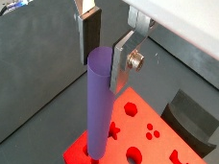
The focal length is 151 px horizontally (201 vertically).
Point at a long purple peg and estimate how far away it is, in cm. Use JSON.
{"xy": [96, 110], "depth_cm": 18.0}
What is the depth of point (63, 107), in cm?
44.2
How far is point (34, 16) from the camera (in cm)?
40.9
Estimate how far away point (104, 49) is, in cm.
16.1
